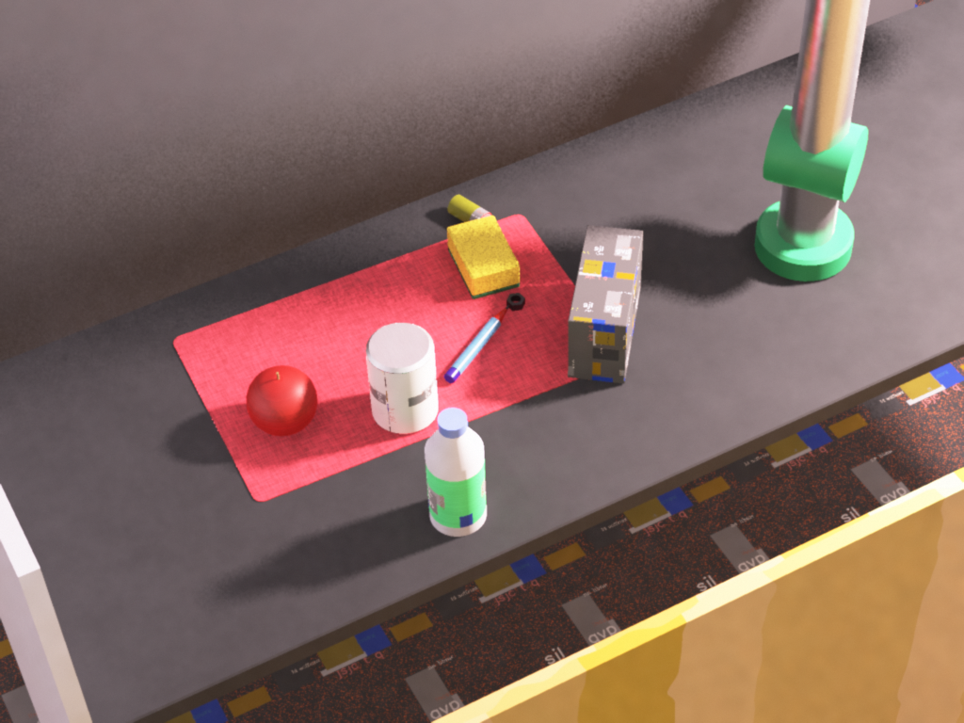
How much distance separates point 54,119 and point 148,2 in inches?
7.31

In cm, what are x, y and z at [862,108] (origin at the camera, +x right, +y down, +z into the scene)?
(49.2, -32.6, 249.5)

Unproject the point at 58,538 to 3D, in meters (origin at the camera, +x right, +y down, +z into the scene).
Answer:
(-0.453, 0.189, 2.069)

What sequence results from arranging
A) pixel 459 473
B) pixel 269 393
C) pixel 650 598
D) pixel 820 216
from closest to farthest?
1. pixel 459 473
2. pixel 269 393
3. pixel 820 216
4. pixel 650 598

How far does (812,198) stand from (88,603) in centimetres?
92.8

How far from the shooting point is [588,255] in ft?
7.194

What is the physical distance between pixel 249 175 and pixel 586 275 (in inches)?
23.06

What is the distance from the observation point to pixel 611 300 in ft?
7.036

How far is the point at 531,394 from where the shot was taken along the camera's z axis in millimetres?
2183

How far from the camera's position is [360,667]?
3044 millimetres

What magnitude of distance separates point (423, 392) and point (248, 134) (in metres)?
0.564

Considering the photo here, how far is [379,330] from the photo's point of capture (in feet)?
6.907

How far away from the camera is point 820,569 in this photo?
1766 millimetres

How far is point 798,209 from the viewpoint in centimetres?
223.8

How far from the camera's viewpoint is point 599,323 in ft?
6.965

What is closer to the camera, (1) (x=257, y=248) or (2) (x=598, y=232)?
(2) (x=598, y=232)

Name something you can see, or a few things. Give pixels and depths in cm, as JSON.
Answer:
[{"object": "sponge", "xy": [483, 257], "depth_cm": 227.8}, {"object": "bottle", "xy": [456, 475], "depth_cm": 197.8}]

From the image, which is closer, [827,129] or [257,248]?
[827,129]
